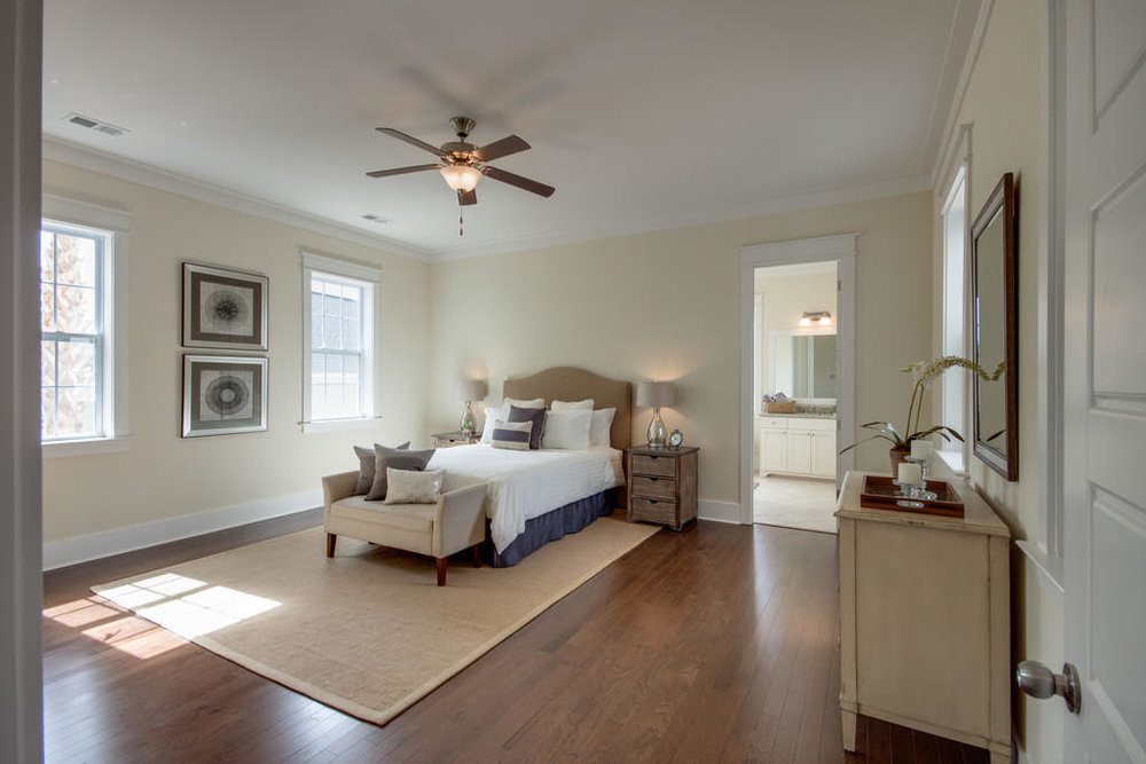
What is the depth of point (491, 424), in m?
5.75
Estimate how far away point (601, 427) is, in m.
5.44
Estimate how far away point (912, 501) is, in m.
2.05
